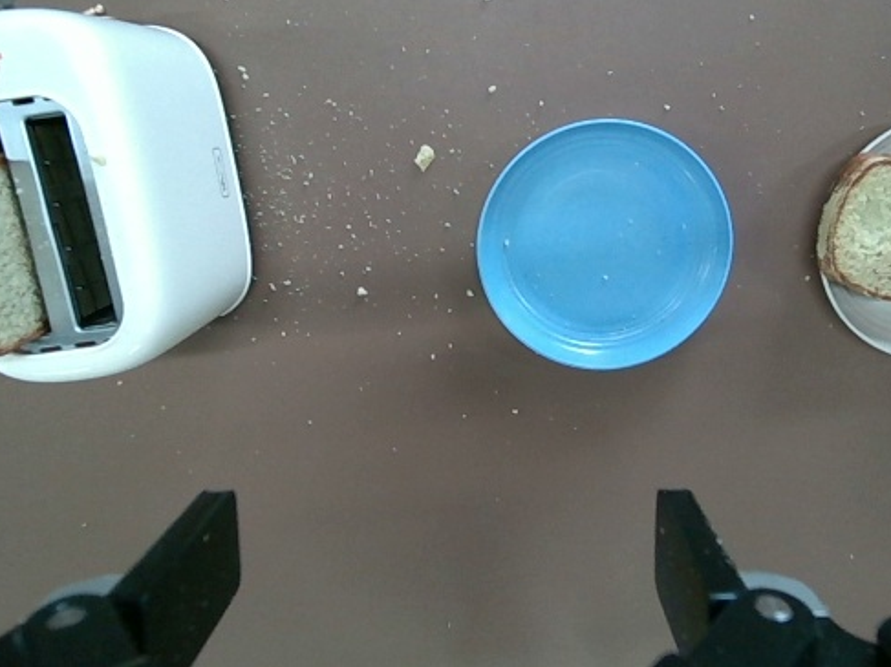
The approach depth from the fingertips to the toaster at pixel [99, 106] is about 24.6 centimetres.
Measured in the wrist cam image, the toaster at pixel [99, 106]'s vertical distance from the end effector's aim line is 11.6 centimetres up.
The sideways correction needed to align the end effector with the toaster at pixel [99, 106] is 21.5 centimetres left.
